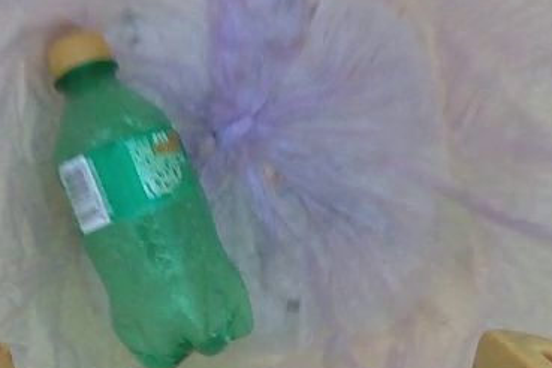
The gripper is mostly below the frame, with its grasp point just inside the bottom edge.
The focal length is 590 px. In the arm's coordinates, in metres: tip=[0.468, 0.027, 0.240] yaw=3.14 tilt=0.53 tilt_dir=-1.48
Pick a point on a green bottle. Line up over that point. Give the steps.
Green bottle: at (177, 293)
Spot straight below the gripper: (259, 243)
Error right in the image ≈ -0.035 m
Error up in the image ≈ -0.018 m
Image right, in the arm's axes = (cos(yaw), sin(yaw)) = (cos(3.14), sin(3.14)) = (-1.000, 0.002)
Image up, in the arm's axes = (-sin(yaw), cos(yaw)) = (-0.002, -1.000)
Move = error right · image right + error up · image up = -0.035 · (-1.000, 0.002) + (-0.018) · (-0.002, -1.000) = (0.035, 0.018) m
Goal = tip + move = (0.468, 0.027) + (0.035, 0.018) = (0.503, 0.045) m
Distance to move = √(0.035² + 0.018²) = 0.039 m
Lined up to begin with (within 0.02 m)? 0.039 ≥ 0.02, so no
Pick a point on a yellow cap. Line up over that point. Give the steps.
Yellow cap: at (78, 47)
Spot straight below the gripper: (259, 243)
Error right in the image ≈ -0.084 m
Error up in the image ≈ 0.095 m
Image right, in the arm's axes = (cos(yaw), sin(yaw)) = (cos(3.14), sin(3.14)) = (-1.000, 0.002)
Image up, in the arm's axes = (-sin(yaw), cos(yaw)) = (-0.002, -1.000)
Move = error right · image right + error up · image up = -0.084 · (-1.000, 0.002) + 0.095 · (-0.002, -1.000) = (0.084, -0.095) m
Goal = tip + move = (0.468, 0.027) + (0.084, -0.095) = (0.552, -0.068) m
Distance to move = √(0.084² + (-0.095)²) = 0.127 m
Lined up to begin with (within 0.02 m)? 0.127 ≥ 0.02, so no
